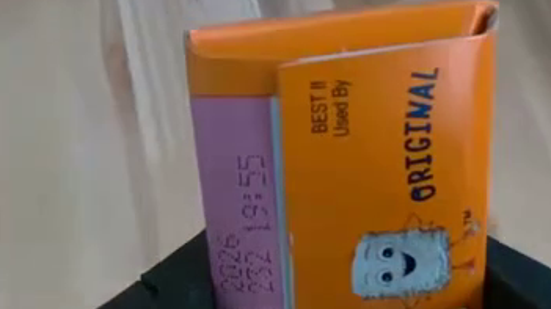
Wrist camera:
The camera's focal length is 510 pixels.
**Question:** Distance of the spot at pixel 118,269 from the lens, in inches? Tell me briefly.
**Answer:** It's about 11.2 inches away.

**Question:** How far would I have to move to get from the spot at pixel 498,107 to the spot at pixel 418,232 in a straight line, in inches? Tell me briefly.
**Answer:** approx 9.4 inches

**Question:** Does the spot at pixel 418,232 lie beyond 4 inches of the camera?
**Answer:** No.

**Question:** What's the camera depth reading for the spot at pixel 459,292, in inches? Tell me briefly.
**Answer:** Approximately 2.8 inches.

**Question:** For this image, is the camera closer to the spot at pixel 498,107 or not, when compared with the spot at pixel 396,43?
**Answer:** No.

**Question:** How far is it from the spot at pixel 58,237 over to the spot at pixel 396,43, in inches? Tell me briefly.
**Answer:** ~10.9 inches

